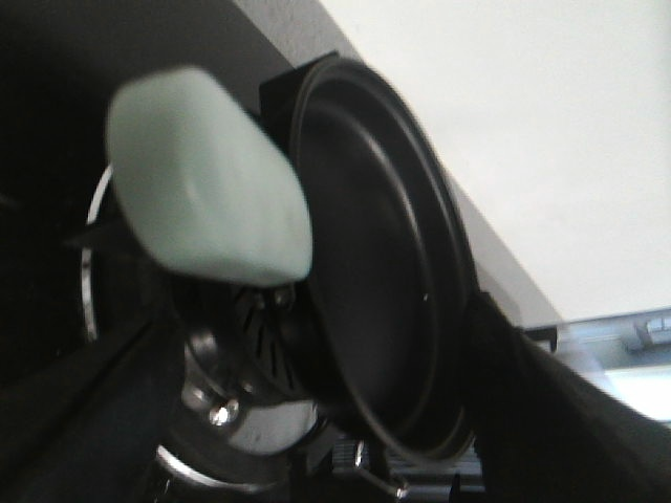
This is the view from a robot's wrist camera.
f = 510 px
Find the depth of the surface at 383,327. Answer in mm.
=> 241 mm
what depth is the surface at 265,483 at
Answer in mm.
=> 214 mm
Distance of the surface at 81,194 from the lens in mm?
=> 186 mm
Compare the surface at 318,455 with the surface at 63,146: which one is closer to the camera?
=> the surface at 63,146
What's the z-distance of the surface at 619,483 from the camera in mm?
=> 65 mm
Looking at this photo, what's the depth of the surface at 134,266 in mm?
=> 181 mm
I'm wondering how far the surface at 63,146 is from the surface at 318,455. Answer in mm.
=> 163 mm
